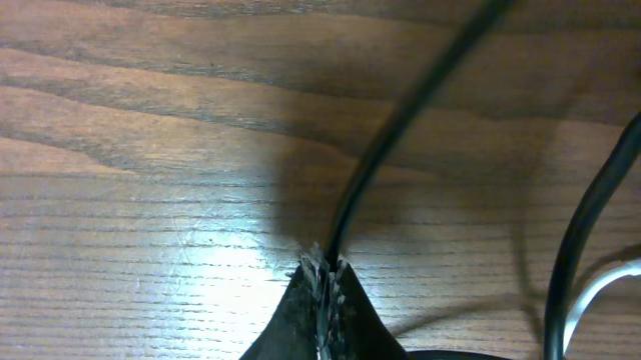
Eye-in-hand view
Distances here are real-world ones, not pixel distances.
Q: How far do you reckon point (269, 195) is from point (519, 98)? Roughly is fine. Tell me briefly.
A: Looks like 0.09 m.
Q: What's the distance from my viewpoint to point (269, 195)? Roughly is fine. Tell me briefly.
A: That's 0.11 m.
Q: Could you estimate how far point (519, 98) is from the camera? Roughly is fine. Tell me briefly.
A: About 0.10 m from the camera.
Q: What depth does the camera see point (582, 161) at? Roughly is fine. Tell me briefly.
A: Roughly 0.11 m from the viewpoint.
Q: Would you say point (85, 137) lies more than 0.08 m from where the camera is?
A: Yes.
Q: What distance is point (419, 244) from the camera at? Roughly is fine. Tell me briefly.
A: It's about 0.11 m away.
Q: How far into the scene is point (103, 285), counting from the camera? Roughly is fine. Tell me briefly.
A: Approximately 0.12 m.
